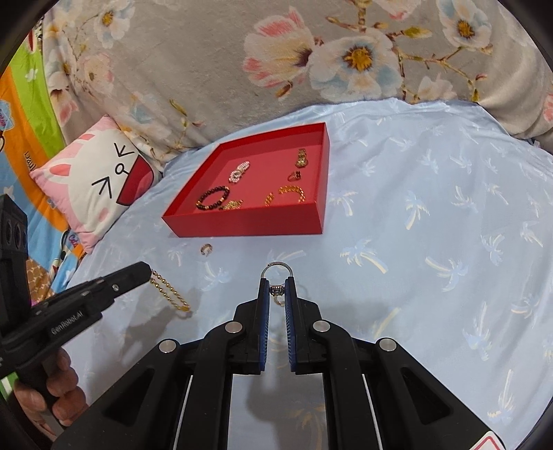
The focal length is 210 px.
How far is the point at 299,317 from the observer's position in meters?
0.08

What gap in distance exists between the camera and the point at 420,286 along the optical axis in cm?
16.7

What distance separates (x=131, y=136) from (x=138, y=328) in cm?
66.7

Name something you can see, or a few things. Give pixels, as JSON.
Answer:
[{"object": "gold chain", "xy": [169, 289]}]

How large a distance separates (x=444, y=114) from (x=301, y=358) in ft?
1.76

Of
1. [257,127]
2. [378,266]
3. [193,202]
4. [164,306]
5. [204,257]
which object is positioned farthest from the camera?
[257,127]

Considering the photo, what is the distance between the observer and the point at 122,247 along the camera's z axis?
38.6 centimetres

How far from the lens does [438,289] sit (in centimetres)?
15.6

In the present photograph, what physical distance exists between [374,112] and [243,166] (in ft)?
1.04

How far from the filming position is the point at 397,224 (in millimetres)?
223

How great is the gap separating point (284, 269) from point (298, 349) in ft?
0.55

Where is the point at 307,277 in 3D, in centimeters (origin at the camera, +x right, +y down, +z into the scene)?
(3.1, 4.6, 21.7)

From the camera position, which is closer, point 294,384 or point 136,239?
point 294,384

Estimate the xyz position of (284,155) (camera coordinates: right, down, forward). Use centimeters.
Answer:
(1.3, -15.3, 41.0)

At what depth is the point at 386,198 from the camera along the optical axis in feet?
0.83

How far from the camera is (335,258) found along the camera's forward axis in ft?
0.73

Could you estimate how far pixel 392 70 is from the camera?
33.5 centimetres

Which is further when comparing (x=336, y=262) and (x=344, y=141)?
(x=344, y=141)
